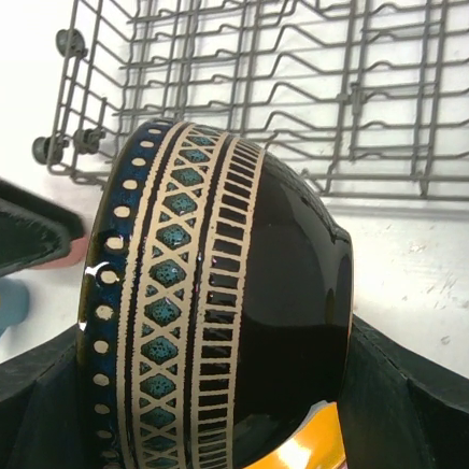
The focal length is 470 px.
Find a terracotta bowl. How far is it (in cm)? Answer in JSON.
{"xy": [216, 296], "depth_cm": 9.9}
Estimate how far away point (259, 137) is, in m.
0.480
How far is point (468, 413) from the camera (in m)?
0.065
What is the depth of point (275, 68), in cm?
46.5
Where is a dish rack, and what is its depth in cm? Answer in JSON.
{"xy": [403, 96], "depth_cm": 42.3}
